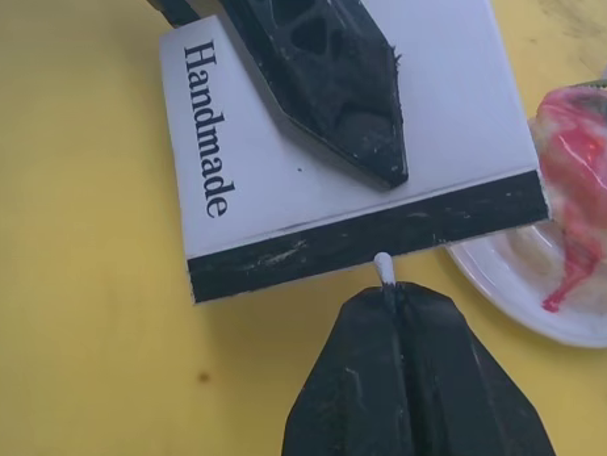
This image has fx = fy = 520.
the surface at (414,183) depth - 11.8 cm
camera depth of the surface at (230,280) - 12.4 cm
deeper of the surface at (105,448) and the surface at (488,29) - The surface at (105,448)
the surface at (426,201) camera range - 11.7 cm
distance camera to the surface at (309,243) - 12.1 cm
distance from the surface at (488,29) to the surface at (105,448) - 15.2 cm
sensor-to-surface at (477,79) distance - 12.0 cm
